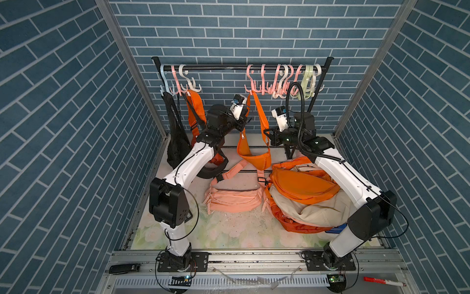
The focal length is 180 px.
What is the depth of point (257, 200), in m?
0.867
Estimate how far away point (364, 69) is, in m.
0.936
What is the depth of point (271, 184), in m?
0.909
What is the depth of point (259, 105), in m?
0.735
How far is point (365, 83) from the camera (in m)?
0.959
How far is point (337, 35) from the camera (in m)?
0.809
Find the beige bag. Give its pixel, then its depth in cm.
(334, 211), 68.9 cm
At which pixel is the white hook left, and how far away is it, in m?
(190, 86), 0.728 m
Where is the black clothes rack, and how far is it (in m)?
(159, 67), 0.638 m
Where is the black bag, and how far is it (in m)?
(180, 142), 0.875 m
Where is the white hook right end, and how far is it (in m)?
(317, 69), 0.655 m
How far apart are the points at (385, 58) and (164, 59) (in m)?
1.066
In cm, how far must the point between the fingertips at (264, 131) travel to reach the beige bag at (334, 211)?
41.7
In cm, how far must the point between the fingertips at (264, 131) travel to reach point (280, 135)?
10.2
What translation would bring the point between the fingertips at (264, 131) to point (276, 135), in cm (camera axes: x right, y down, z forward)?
3.5, 2.4, -9.8
